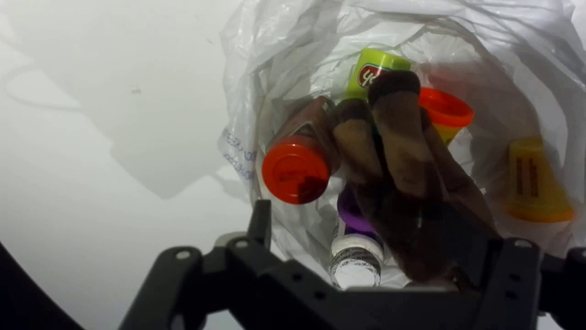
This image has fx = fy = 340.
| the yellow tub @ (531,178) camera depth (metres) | 0.250 |
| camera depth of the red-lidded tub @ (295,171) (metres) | 0.211 |
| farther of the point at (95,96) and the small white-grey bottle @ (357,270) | point at (95,96) |
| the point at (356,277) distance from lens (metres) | 0.269 |
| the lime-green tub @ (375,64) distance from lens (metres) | 0.242 |
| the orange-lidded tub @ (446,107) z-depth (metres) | 0.249 |
